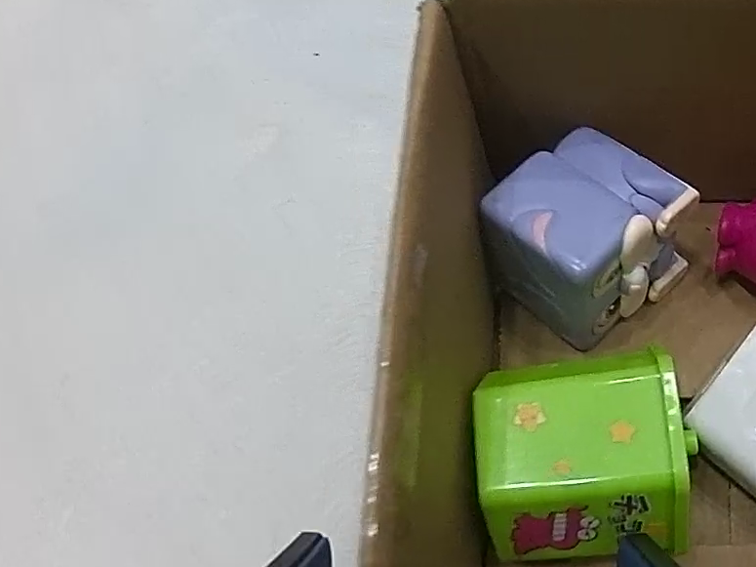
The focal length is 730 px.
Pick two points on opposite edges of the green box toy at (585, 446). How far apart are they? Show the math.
True size ≈ 4.8 cm
Edges: (580, 360), (592, 556)
Size in the image = √((592 − 580)² + (556 − 360)²) = 196 px
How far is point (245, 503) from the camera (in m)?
0.225
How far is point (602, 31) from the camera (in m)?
0.165
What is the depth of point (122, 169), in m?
0.297
